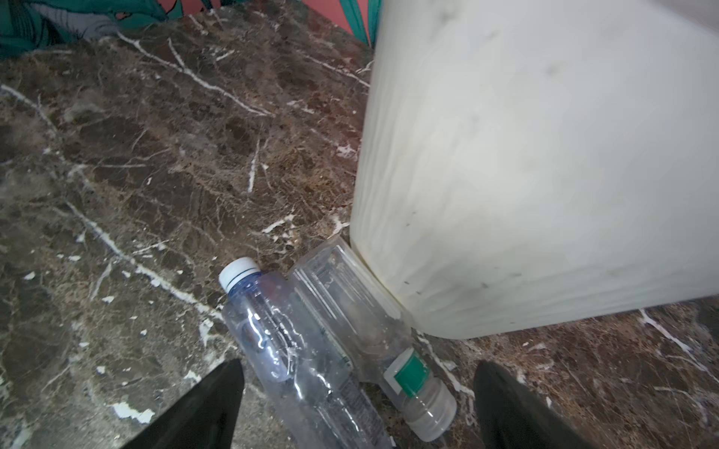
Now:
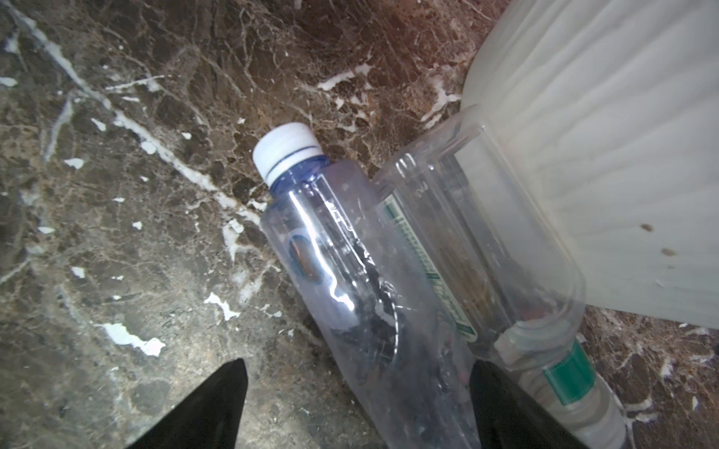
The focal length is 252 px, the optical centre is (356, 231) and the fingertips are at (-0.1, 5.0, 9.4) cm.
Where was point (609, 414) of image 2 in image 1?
[441, 395]
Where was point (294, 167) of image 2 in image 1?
[240, 281]
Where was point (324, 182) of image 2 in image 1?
[259, 287]
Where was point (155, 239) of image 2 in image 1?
[154, 339]
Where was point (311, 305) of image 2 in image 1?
[256, 368]
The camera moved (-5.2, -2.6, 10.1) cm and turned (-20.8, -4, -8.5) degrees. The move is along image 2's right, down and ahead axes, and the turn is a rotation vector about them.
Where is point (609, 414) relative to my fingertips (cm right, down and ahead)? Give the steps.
In image 1: (441, 395)
Lens distortion: small
With the camera's turn undone = (441, 395) rotated by (20.8, 4, 8.5) degrees = (431, 298)
Disparity in x = 431 − 609 = -178 px
Pixels from centre = 431 − 356 = 75 px
Depth = (focal length × move right − pixels from centre × move ahead) / disparity = (252 × (-5.2) − 75 × 10.1) / (-178) = (-1310.4 − 757.5) / (-178) = -2067.9 / (-178) = 11.6 cm
Right of the camera ≈ 11.7 cm
Down from the camera ≈ 7.9 cm
From the fingertips = (right, down, depth) − fingertips = (11.7, 7.9, 11.6) − (-0.1, 5.0, 9.4) = (11.8, 2.9, 2.2) cm
Between the fingers? no
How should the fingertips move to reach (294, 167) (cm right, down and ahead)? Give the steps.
In image 1: (240, 281)
Lens distortion: small
With the camera's turn undone = (240, 281) rotated by (20.8, 4, 8.5) degrees = (261, 173)
Disparity in x = 261 − 294 = -33 px
Pixels from centre = 261 − 356 = -95 px
Depth = (focal length × move right − pixels from centre × move ahead) / disparity = (252 × (-5.2) − (-95) × 10.1) / (-33) = (-1310.4 − (-959.5)) / (-33) = -350.9 / (-33) = 10.6 cm
Right of the camera ≈ -2.6 cm
Down from the camera ≈ -2.5 cm
From the fingertips = (right, down, depth) − fingertips = (-2.6, -2.5, 10.6) − (-0.1, 5.0, 9.4) = (-2.5, -7.5, 1.2) cm
Between the fingers? no
